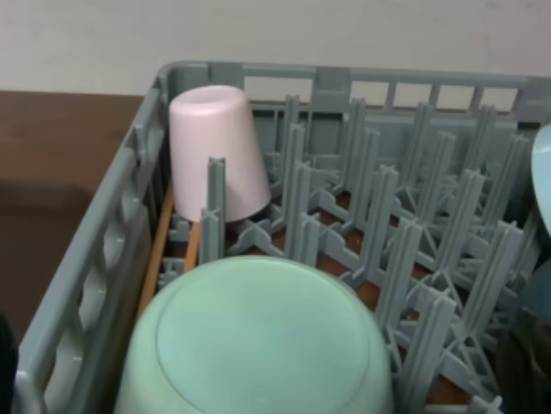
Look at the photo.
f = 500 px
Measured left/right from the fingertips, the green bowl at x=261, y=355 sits 0.4 cm to the right.
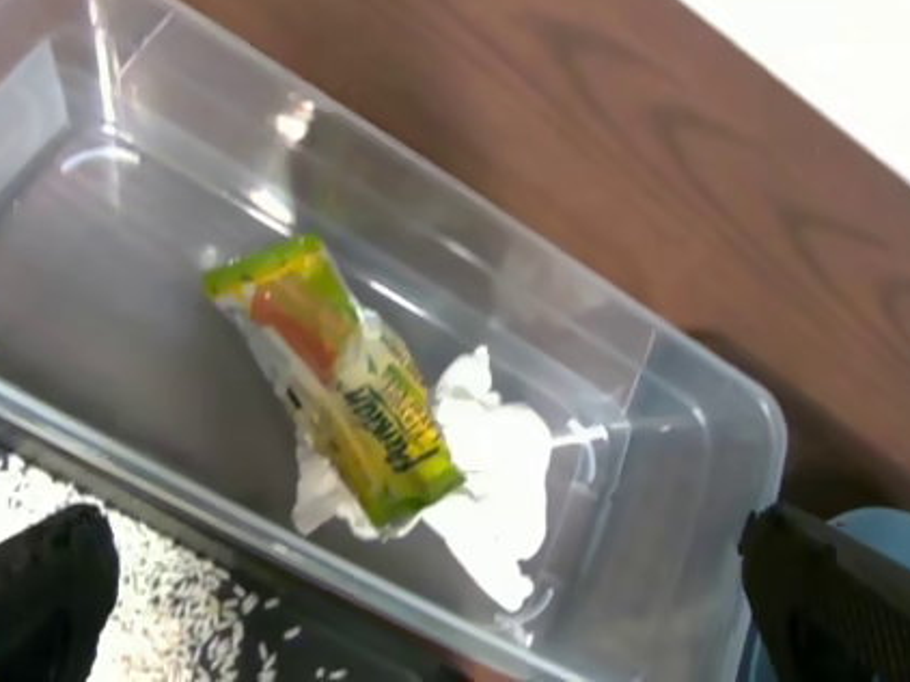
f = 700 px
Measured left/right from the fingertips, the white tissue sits 2.6 cm to the right.
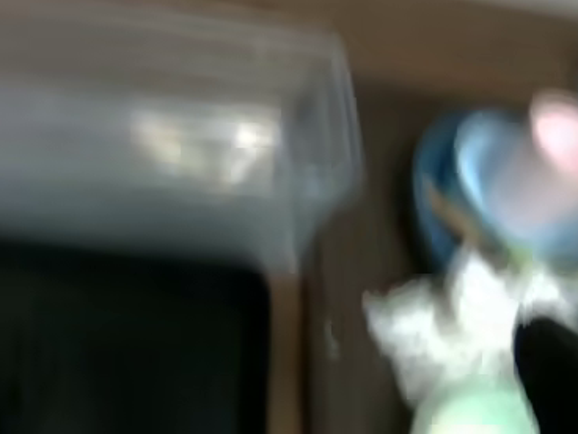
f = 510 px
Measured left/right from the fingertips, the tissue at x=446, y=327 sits 10.5 cm to the right.
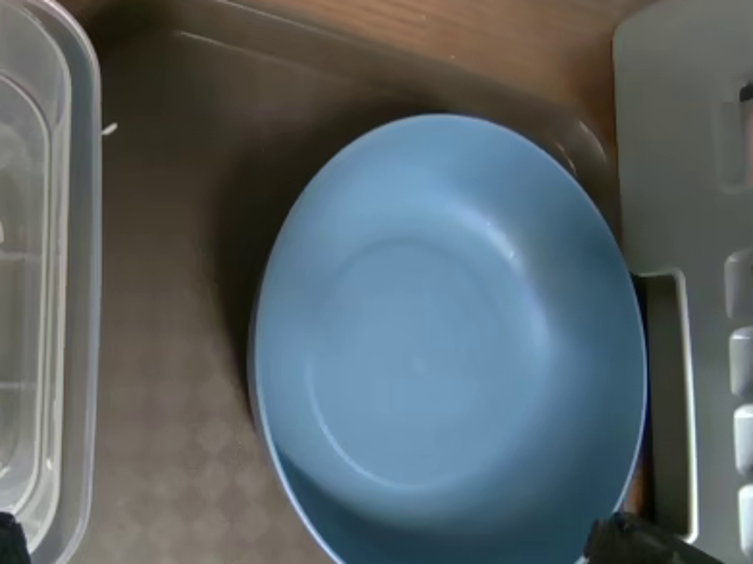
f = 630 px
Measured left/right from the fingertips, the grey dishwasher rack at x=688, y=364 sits 20.7 cm to the right.
